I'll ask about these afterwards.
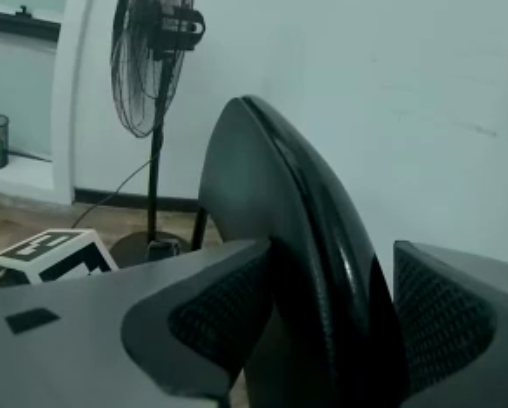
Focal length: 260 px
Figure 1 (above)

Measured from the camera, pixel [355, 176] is 50.0 centimeters away.
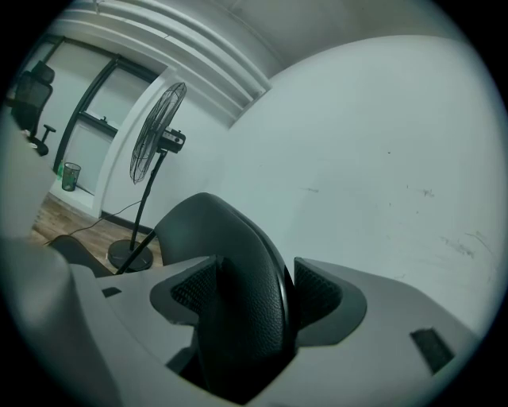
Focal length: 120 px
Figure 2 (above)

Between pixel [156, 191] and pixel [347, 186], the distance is 148.1 centimeters.
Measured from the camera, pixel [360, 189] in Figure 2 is 21.9 centimeters away.
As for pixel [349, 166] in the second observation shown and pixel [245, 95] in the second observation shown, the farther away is pixel [245, 95] in the second observation shown.
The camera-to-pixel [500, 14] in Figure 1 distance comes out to 17.3 centimeters.
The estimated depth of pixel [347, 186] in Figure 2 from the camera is 24.3 centimeters.
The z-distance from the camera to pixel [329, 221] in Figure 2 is 24.8 centimeters.
